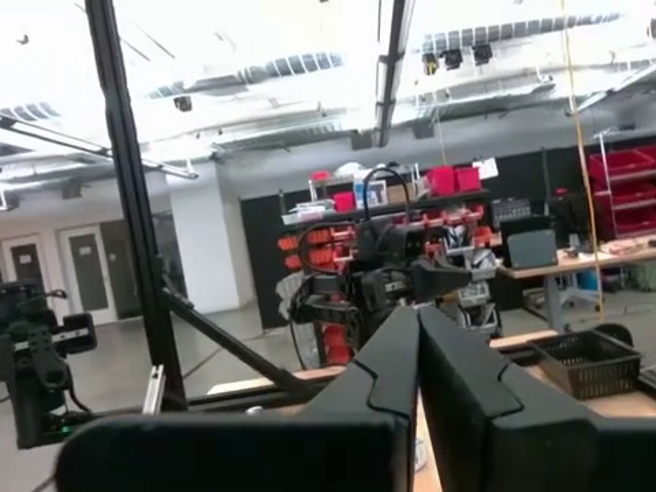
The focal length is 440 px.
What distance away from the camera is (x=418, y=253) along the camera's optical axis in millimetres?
680

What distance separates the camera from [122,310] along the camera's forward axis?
5142 mm

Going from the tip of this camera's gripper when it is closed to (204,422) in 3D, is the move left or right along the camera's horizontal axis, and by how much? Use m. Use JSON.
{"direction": "left", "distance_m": 0.031}

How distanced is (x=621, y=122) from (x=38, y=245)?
678.1 cm

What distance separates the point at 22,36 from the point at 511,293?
4.501 m

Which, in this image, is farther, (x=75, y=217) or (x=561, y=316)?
(x=75, y=217)

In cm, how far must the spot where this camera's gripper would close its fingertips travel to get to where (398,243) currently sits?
59.3

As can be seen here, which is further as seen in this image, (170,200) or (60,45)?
(170,200)

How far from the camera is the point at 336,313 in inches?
32.58

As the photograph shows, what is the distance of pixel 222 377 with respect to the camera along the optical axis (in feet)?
12.334

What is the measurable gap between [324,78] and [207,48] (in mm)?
1089

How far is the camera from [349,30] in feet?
12.197

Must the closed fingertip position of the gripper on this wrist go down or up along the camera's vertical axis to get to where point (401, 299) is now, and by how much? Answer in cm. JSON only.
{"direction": "down", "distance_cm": 6.0}

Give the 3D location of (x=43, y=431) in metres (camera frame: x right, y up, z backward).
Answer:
(-0.499, -0.326, -0.819)

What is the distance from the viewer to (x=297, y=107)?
476.8cm

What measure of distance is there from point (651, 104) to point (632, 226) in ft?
5.105

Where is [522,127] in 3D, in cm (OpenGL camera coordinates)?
(225.3, 136.8, -487.6)

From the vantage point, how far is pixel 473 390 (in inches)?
2.47

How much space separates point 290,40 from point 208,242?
9.029 feet

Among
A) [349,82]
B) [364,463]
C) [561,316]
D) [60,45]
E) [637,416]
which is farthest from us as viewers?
[349,82]

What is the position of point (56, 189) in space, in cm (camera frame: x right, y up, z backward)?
(-305.5, 64.4, -527.2)

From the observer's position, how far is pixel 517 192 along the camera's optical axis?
180.77 inches

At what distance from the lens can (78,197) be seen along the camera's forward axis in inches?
206.68

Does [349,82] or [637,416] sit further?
[349,82]

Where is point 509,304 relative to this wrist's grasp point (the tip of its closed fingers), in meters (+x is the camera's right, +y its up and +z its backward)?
(1.729, -0.541, -3.980)

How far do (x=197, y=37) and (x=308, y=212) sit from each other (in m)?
1.942

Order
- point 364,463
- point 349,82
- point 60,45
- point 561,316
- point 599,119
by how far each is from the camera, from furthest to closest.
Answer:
point 599,119 > point 349,82 > point 60,45 > point 561,316 > point 364,463
